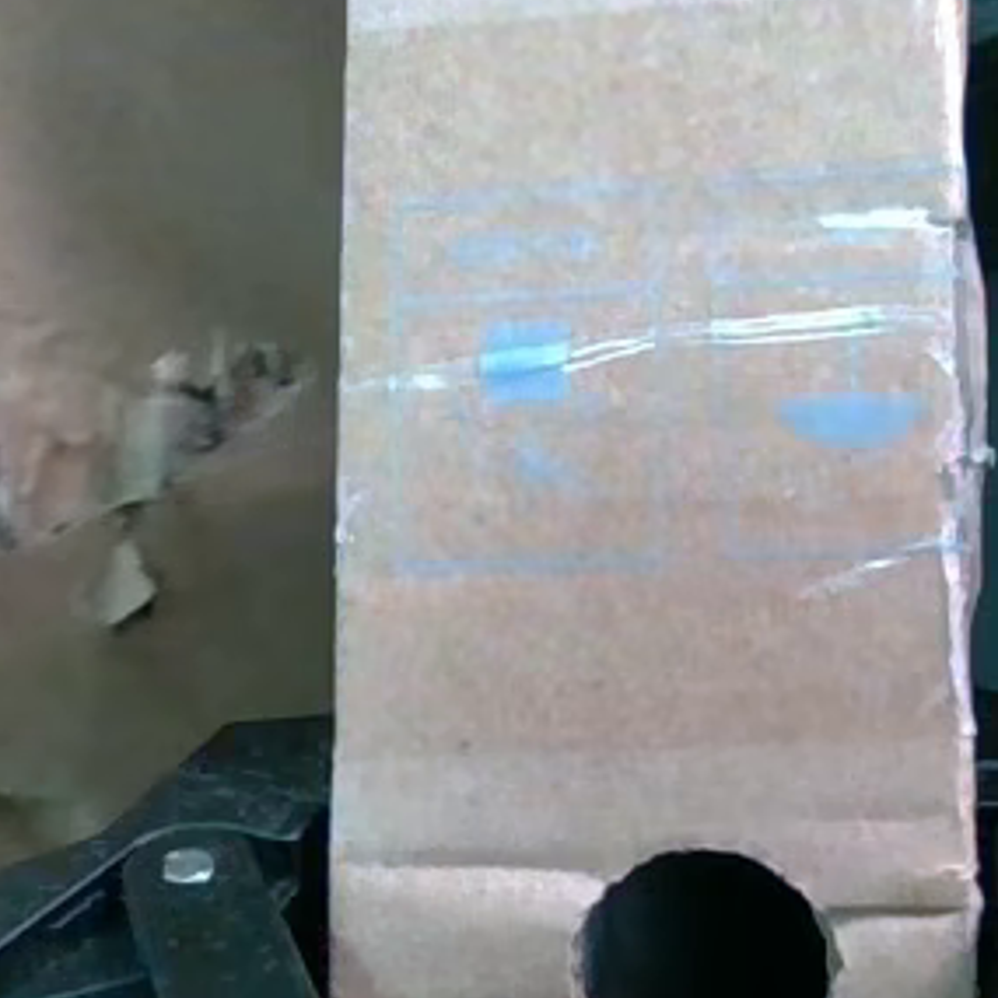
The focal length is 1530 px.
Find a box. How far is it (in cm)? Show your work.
Pixel: (541, 180)
Edge pixels: (342, 610), (969, 614)
Span in the image = sqrt((969 - 342)**2 + (614 - 610)**2) = 627 px
Physical span ~ 5.0 cm
Depth = focal length * physical span / span in the image = 1530 * 5.0 / 627 = 12.2 cm
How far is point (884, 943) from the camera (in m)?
0.119
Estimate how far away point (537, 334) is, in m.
0.124
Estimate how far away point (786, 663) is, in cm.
12.0
